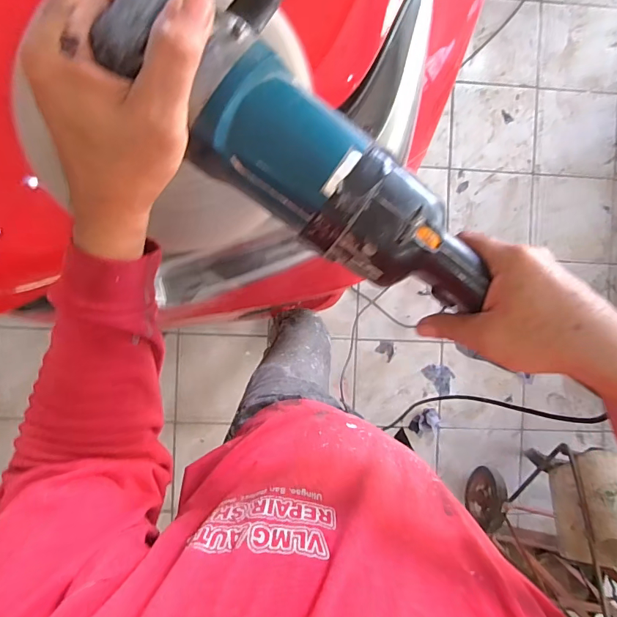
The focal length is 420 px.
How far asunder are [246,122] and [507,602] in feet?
1.16

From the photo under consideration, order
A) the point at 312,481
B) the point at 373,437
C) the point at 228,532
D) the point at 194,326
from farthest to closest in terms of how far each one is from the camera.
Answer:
the point at 194,326
the point at 373,437
the point at 312,481
the point at 228,532

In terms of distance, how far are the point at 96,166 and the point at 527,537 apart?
1.75m

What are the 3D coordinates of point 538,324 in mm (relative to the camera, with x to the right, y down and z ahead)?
(148, 11, 271)

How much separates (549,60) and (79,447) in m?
1.79

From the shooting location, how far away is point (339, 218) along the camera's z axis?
28.4 centimetres

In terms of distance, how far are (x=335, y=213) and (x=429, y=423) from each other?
1.28m

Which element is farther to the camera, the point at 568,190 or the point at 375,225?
the point at 568,190

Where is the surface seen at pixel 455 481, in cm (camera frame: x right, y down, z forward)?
(51.3, 60.5, 146.9)

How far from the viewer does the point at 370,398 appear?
1440mm

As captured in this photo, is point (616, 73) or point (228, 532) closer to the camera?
point (228, 532)

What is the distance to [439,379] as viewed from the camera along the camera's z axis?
1458 millimetres

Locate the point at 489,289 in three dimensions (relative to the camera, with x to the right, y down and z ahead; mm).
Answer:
(127, -13, 294)

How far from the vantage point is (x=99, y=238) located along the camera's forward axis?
9.98 inches

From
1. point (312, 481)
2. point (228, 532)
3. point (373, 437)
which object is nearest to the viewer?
point (228, 532)

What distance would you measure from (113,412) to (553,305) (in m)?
0.32

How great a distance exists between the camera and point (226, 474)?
1.344 ft

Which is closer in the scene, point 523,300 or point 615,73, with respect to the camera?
point 523,300

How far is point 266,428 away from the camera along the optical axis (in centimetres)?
49.2

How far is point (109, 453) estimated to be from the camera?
0.32 meters

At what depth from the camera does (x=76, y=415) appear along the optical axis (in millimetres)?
299

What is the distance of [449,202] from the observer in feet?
4.79

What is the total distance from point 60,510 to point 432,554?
253mm
